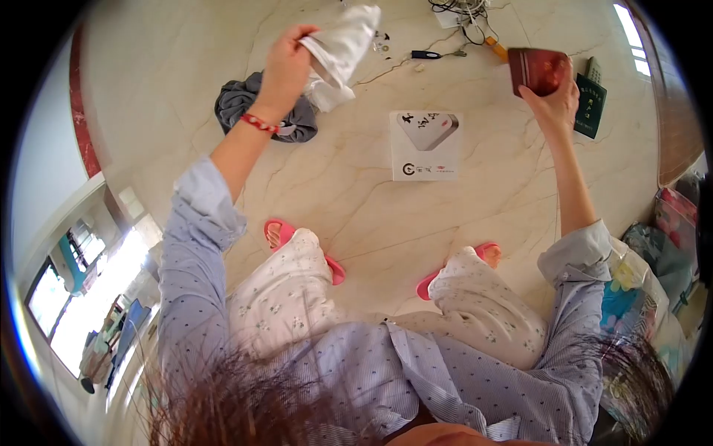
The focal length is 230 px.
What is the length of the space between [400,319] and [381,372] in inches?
10.93

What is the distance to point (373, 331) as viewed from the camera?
0.248m

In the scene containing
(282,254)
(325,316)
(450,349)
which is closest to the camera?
(450,349)

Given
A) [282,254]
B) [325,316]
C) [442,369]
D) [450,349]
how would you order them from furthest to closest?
[282,254] > [325,316] > [450,349] > [442,369]

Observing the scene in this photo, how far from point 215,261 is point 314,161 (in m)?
0.297

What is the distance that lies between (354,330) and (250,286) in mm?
140

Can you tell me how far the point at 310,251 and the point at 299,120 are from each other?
10.18 inches

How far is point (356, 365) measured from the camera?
0.631 feet

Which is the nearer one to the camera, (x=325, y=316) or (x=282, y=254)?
(x=325, y=316)

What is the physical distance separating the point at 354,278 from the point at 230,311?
0.466 m

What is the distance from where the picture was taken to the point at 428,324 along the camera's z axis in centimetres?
34.6

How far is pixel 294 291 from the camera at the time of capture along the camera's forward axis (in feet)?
0.929

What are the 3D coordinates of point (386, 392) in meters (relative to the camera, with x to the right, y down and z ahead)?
(0.022, 0.141, 0.166)

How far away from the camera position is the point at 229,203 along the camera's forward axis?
8.98 inches

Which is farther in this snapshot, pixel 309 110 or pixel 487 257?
pixel 487 257

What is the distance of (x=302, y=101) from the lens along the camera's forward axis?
0.357 m

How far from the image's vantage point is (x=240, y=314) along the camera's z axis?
0.207 m

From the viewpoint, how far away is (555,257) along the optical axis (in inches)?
9.46

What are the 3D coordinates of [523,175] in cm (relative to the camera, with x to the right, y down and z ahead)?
(34.9, -12.2, 39.4)

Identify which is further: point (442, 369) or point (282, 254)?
point (282, 254)

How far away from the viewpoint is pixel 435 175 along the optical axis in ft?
1.258

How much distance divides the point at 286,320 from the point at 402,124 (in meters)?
0.329

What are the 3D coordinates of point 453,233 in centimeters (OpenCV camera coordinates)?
(21.9, 0.3, 51.3)
